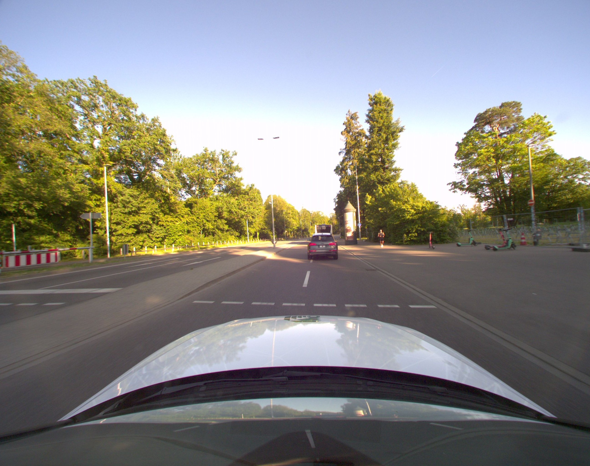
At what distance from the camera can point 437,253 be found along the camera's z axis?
522 inches

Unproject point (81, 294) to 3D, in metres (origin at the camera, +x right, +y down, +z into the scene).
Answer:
(-6.39, 1.82, 6.49)

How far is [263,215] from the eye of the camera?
2733 inches

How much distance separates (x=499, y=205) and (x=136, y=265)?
1921 inches

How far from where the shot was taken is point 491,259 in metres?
9.85

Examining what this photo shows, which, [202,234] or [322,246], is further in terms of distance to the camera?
[202,234]

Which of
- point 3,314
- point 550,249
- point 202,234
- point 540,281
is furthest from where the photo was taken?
point 202,234

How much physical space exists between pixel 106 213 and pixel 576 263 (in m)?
35.2

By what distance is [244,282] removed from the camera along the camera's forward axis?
729 cm

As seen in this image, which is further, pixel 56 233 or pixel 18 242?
pixel 56 233

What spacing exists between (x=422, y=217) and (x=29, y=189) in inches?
1274

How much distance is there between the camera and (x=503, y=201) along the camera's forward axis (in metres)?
37.3

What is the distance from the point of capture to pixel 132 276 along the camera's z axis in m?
9.70

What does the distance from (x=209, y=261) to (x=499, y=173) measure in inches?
1883

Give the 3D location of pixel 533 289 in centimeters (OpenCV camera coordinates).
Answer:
(563, 136, 530)

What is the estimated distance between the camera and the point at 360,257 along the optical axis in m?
14.7

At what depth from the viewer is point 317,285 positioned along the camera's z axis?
6860 millimetres

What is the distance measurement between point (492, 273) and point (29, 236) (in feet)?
108

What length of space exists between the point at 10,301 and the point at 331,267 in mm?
10562

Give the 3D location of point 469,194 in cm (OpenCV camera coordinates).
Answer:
(3200, -692, 4147)

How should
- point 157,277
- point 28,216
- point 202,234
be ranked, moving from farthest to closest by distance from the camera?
point 202,234 → point 28,216 → point 157,277

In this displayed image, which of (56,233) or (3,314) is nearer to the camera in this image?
(3,314)

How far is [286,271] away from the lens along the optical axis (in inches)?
381
